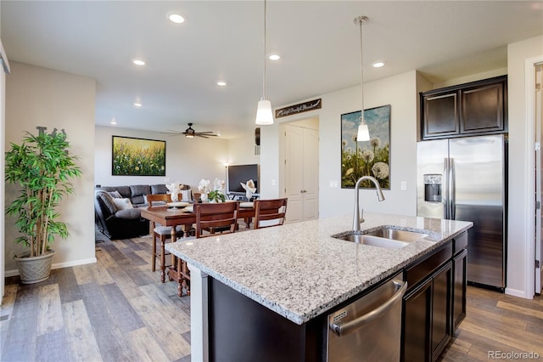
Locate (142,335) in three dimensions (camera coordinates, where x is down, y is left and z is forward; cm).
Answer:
(119, 100, 207)

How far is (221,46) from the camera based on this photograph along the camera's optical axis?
285 centimetres

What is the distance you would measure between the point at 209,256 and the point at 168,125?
6718 millimetres

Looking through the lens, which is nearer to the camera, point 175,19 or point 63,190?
point 175,19

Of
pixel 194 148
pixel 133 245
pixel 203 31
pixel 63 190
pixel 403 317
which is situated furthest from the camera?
pixel 194 148

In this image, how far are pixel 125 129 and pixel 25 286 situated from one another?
554 cm

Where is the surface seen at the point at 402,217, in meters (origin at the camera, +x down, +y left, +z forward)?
(0.34, -1.21, 2.46)

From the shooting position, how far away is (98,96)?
4594mm

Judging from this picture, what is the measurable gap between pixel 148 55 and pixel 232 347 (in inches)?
124

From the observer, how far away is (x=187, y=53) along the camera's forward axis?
2996mm

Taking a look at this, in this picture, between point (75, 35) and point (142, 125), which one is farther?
point (142, 125)

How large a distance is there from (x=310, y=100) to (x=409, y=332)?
4027 mm

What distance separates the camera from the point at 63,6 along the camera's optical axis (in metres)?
2.20

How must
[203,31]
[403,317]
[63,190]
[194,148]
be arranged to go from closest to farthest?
[403,317] → [203,31] → [63,190] → [194,148]

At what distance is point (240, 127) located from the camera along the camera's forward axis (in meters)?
7.54

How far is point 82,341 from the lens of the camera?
1.99m

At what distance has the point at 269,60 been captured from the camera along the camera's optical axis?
3188 millimetres

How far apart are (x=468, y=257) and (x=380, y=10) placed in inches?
111

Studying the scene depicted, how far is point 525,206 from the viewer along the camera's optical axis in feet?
8.98

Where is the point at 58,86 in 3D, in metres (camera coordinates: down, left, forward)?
(-1.25, 2.81, 3.52)

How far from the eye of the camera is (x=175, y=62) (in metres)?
3.24

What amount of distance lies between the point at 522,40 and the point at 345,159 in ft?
7.58
